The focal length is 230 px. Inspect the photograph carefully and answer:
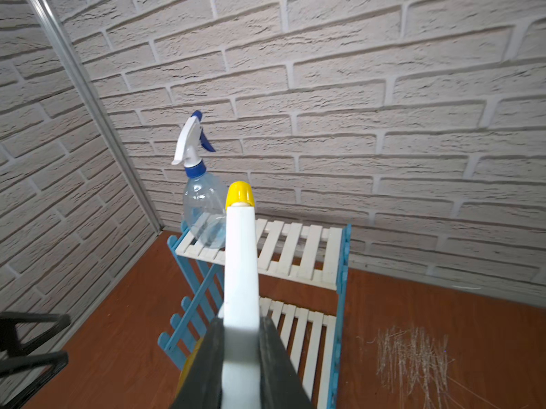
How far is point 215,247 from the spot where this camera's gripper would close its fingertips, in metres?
0.32

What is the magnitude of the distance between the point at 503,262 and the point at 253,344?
0.69m

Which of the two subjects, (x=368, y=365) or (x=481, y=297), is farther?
(x=481, y=297)

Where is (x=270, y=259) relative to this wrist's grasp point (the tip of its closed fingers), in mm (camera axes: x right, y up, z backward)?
(6, -31, -267)

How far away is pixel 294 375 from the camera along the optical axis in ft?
0.22

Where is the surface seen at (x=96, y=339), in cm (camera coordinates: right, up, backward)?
(-49.3, -35.4, -58.7)

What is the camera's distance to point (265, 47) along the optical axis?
44.3cm

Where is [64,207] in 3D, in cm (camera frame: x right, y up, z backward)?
(-61.4, -0.9, -60.2)

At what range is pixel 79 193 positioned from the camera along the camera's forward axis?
25.09 inches

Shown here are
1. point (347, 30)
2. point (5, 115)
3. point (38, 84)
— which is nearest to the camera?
point (347, 30)

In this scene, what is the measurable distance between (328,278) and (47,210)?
0.74 m

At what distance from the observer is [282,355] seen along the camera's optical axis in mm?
73

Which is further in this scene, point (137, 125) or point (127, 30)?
point (137, 125)

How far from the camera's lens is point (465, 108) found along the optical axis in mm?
415

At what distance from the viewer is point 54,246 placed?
23.10 inches

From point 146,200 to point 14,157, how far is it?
396mm

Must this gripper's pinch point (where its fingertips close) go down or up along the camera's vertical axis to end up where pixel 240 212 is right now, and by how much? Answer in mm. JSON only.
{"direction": "up", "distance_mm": 45}

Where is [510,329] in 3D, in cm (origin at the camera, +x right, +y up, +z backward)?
(46.0, -22.9, -52.1)

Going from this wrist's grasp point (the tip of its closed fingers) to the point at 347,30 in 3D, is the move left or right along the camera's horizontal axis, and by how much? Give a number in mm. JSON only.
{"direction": "right", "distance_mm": 132}

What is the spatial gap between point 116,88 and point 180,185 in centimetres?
32.3

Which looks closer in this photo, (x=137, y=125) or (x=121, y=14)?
(x=121, y=14)

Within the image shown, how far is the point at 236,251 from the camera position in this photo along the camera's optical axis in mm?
102

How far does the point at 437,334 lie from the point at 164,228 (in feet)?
2.97

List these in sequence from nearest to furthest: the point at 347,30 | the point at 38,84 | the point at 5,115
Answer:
1. the point at 347,30
2. the point at 5,115
3. the point at 38,84

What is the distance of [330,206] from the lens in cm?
61.4

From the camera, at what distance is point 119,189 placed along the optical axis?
0.76 meters

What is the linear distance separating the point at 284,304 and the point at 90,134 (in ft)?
2.46
